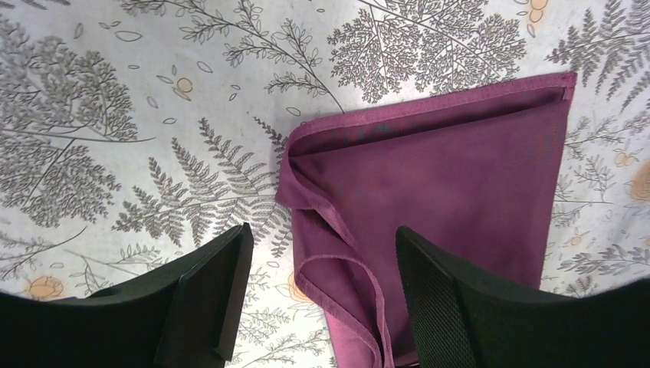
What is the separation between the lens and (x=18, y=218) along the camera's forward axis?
18.5 centimetres

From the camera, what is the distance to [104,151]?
177 millimetres

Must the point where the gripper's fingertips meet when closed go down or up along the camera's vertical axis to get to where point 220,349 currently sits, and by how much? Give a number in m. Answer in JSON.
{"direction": "down", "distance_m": 0.034}

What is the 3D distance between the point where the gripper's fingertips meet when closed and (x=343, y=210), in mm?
72

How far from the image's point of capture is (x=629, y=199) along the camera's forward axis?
0.274 meters

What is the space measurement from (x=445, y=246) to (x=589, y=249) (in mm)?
148

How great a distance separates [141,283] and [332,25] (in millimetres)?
149

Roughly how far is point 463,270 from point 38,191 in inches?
8.55

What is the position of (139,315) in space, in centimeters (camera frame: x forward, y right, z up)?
(6.1, -3.5, -2.4)

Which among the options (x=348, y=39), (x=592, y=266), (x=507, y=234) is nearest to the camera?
(x=348, y=39)

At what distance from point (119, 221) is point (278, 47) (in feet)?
0.456

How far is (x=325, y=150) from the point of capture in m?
0.201

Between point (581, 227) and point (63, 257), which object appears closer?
point (63, 257)

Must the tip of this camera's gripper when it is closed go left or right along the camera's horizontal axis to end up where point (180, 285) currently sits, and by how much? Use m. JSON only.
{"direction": "left", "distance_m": 0.033}

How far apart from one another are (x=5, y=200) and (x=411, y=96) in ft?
0.774

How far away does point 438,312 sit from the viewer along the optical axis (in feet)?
0.298

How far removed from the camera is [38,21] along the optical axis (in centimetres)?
14.7

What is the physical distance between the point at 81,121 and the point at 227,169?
0.252 ft

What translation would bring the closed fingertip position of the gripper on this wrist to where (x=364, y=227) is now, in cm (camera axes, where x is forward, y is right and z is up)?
(8.1, 2.9, -0.9)

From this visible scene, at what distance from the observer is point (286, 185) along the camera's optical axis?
188mm

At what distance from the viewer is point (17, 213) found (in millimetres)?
183

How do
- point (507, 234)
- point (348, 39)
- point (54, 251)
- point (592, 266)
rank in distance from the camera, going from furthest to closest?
point (592, 266), point (507, 234), point (54, 251), point (348, 39)

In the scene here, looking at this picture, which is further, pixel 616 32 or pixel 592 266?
pixel 592 266

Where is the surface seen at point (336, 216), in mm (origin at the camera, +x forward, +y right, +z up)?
(181, 6, -16)

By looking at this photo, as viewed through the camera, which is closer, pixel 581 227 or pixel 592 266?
pixel 581 227

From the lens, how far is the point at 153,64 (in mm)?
163

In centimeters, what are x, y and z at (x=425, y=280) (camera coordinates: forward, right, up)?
(10.2, 3.1, -2.9)
